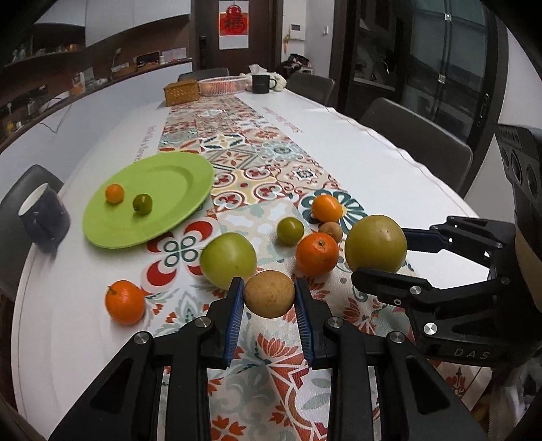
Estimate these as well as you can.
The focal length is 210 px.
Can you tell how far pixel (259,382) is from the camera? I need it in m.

Pixel (259,382) sits about 0.129 m away.

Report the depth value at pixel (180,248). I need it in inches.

Looks like 8.5 in.

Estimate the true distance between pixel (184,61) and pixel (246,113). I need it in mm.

1550 mm

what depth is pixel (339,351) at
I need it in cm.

It's 6.2 cm away.

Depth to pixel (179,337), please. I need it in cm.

It's 6.8 cm away.

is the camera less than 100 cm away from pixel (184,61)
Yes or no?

no

